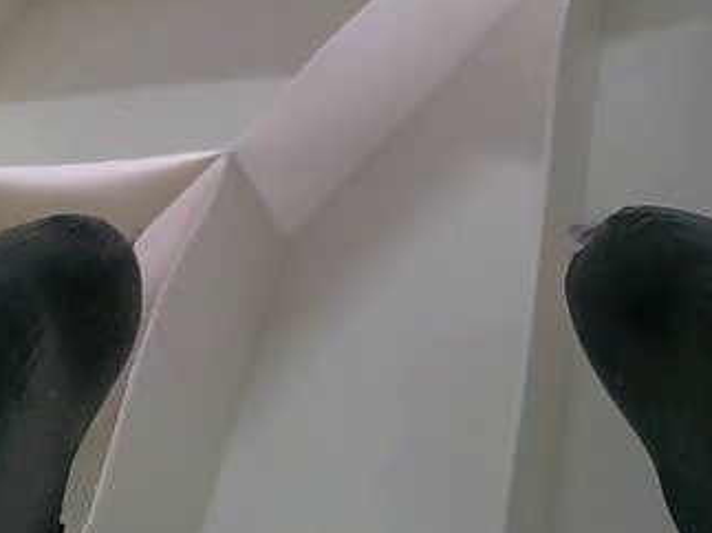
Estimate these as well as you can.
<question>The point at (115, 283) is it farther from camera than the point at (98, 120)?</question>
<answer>Nope</answer>
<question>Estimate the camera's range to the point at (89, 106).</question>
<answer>23.7 cm or so.</answer>
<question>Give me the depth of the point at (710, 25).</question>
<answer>It's 17.3 cm away.</answer>
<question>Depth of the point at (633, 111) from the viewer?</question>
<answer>Looks like 16.6 cm.</answer>
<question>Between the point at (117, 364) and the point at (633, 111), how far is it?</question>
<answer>They're about 10.9 cm apart.</answer>
